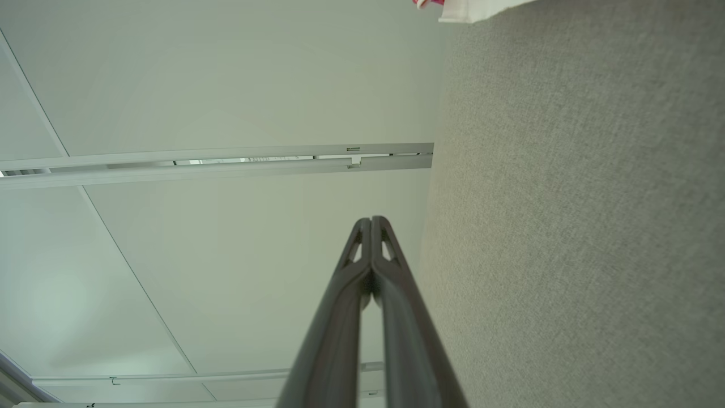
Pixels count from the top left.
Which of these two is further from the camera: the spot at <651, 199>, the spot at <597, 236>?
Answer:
spot at <597, 236>
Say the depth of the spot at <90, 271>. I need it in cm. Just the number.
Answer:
80.2
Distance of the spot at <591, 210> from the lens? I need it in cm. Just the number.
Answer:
16.1
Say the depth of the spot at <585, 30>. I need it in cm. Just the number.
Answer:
15.7
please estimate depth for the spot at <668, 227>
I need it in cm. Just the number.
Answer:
12.1
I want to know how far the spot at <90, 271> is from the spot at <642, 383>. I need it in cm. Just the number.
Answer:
117.9
